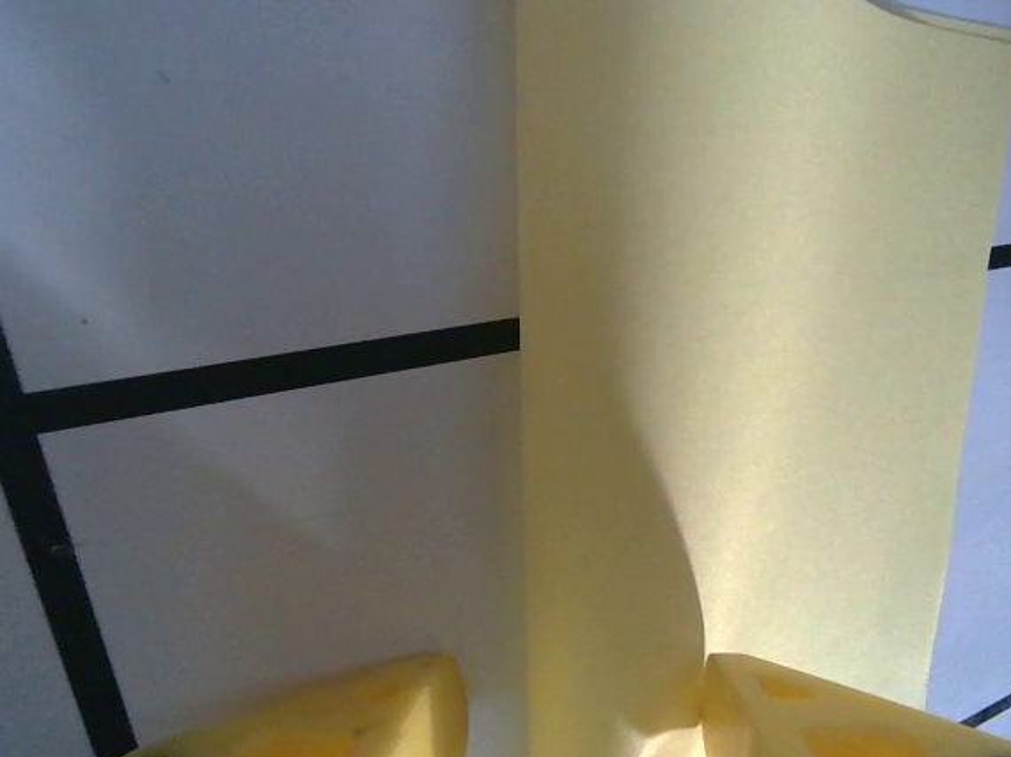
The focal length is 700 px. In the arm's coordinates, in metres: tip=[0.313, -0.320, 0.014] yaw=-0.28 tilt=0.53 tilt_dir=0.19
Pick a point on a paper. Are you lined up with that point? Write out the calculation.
Paper: at (763, 178)
Spot straight below the gripper: (563, 672)
Error right in the image: about 0.029 m
Error up in the image: about 0.067 m
Image right, in the arm's axes = (cos(yaw), sin(yaw)) = (cos(-0.28), sin(-0.28)) = (0.961, -0.276)
Image up, in the arm's axes = (-sin(yaw), cos(yaw)) = (0.276, 0.961)
Move = error right * image right + error up * image up = 0.029 * (0.961, -0.276) + 0.067 * (0.276, 0.961) = (0.046, 0.056) m
New position = tip + move = (0.313, -0.320) + (0.046, 0.056) = (0.359, -0.264) m
Length of the move = sqrt(0.046^2 + 0.056^2) = 0.072 m
Lined up (within 0.02 m)? 0.072 >= 0.02, so no
